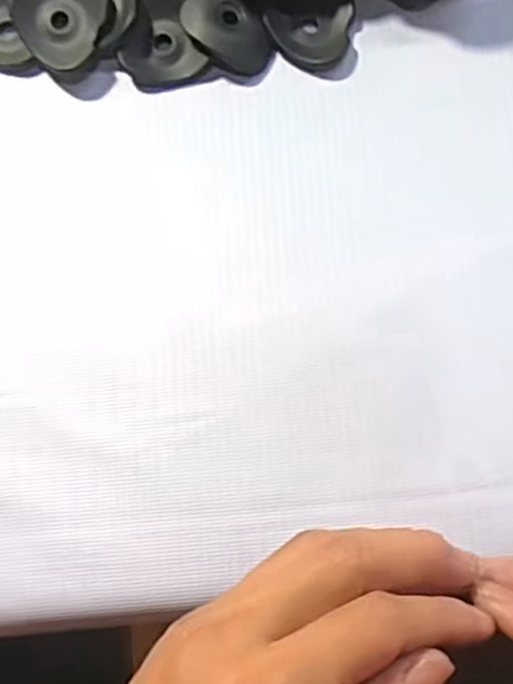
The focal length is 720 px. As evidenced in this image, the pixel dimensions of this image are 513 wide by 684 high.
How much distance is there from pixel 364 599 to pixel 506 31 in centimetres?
23.1

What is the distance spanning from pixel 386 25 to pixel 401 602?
8.96 inches

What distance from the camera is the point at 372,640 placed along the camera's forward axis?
16.8 centimetres

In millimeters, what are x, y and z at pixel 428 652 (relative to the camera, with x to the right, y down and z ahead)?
(45, 81, 174)

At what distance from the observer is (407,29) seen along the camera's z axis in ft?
0.974

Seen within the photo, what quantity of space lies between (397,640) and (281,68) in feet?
0.732

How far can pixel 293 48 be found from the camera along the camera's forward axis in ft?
0.979

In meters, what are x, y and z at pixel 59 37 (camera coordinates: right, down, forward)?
(-0.072, -0.113, 0.303)

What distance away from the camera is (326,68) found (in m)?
0.297

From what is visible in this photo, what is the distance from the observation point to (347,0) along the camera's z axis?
29.9 cm

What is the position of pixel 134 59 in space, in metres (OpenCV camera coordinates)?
(-0.044, -0.105, 0.301)

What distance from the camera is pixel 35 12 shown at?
306 mm

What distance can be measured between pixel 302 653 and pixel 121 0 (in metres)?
0.253

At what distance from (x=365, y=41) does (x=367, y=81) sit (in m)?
0.017

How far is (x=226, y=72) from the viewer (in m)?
0.300

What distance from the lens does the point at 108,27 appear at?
0.303 metres

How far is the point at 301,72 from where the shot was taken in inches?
11.74
